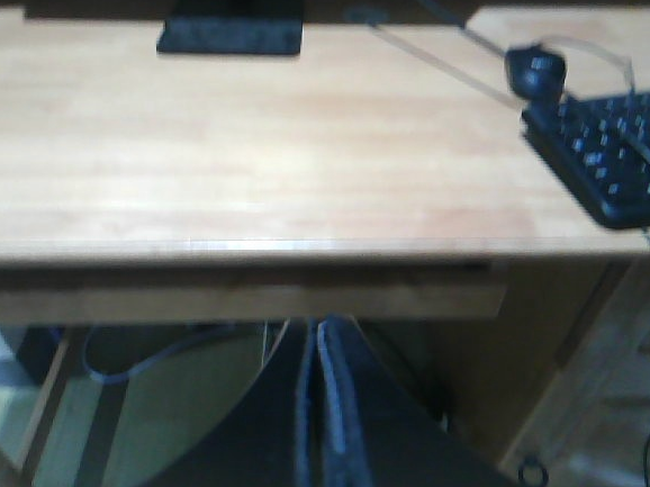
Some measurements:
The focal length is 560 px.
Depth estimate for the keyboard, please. Somewhere near 49.3 centimeters.
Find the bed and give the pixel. This photo doesn't show any bed.
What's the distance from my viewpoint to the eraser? This photo doesn't show any eraser.
